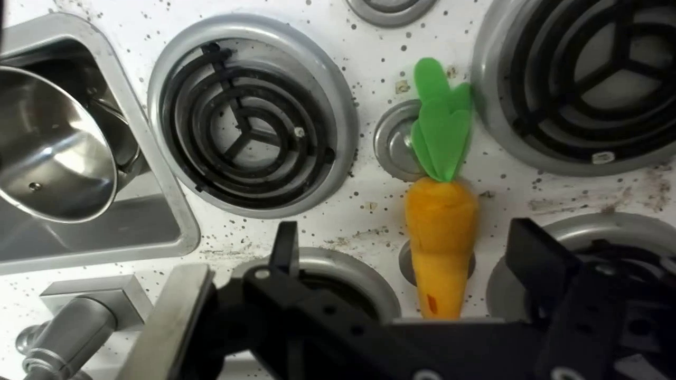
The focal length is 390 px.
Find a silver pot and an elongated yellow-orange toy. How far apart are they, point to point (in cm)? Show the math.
Silver pot: at (64, 177), depth ≈ 31.3 cm
Elongated yellow-orange toy: at (442, 205), depth ≈ 23.7 cm
Gap across the image ≈ 28.5 cm
Depth gap = 31.3 - 23.7 = 7.6 cm
Distance = sqrt(gap across the image^2 + depth gap^2) = sqrt(28.5^2 + 7.6^2) = 29.5 cm
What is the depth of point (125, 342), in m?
0.405
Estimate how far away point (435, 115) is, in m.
0.219
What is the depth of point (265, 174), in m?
0.258
